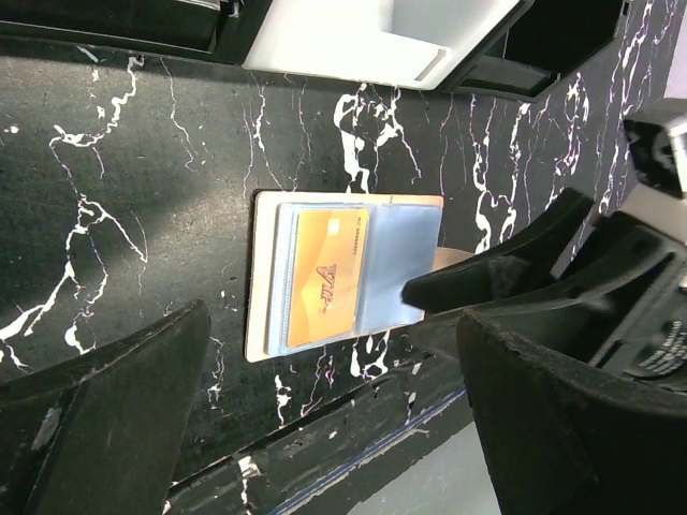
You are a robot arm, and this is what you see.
[INFO] the point at column 141, row 20/the point at column 42, row 395 farther from lens: The point at column 141, row 20.
[INFO] the point at column 96, row 191 vs the orange plastic credit card seen at column 322, row 290 closest: The point at column 96, row 191.
[INFO] farther item, the point at column 63, row 205 vs the point at column 598, row 410: The point at column 63, row 205.
[INFO] spatial distance the point at column 464, row 320 to the orange plastic credit card seen at column 322, row 290: 13.7 cm.
[INFO] farthest of the point at column 317, row 226 and the point at column 464, row 320: The point at column 317, row 226.
[INFO] measured distance the point at column 598, row 410 to the point at column 141, row 20: 17.3 cm.
